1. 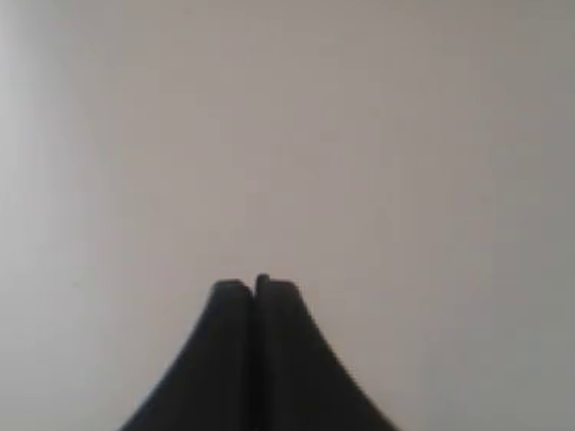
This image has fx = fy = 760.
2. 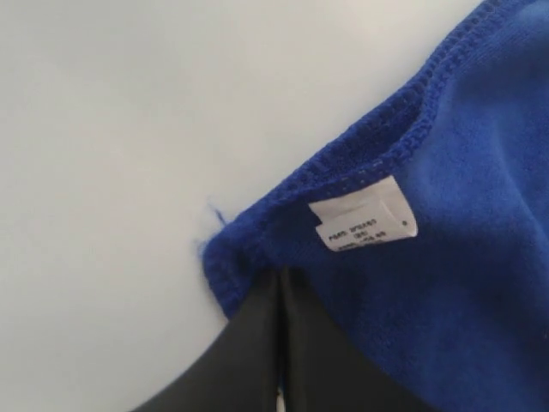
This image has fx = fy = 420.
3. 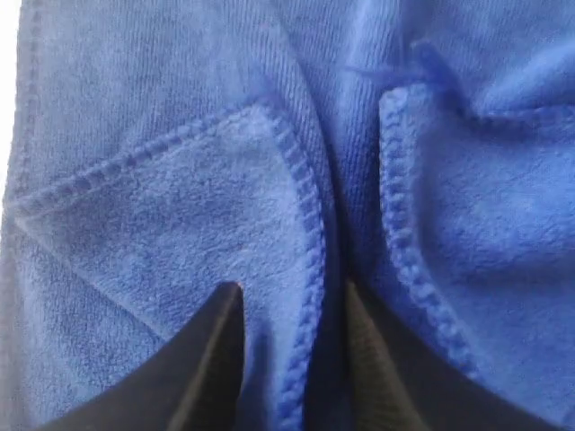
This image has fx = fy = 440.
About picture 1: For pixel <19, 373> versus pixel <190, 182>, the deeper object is pixel <190, 182>.
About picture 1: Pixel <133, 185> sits 12.3 inches from the camera.
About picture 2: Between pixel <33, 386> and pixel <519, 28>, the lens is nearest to pixel <33, 386>.
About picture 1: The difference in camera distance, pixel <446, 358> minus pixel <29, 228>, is -1.8 inches.
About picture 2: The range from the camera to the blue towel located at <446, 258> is 5.3 inches.
